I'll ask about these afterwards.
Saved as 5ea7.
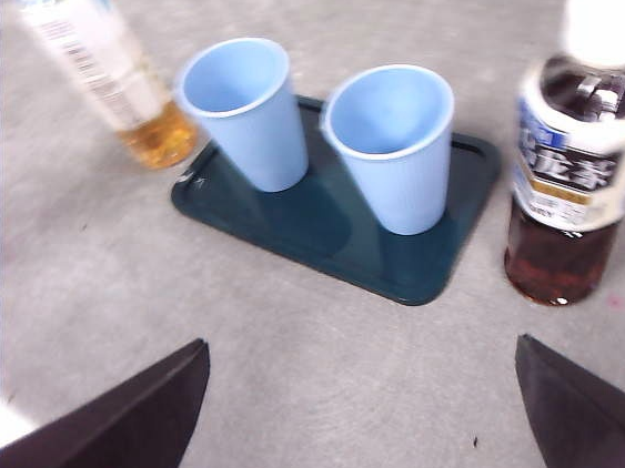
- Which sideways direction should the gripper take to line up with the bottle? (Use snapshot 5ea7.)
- Right
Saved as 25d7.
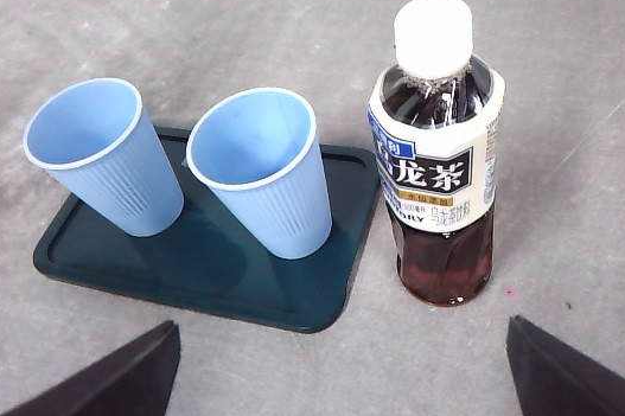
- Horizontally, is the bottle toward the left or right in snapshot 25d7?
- Right
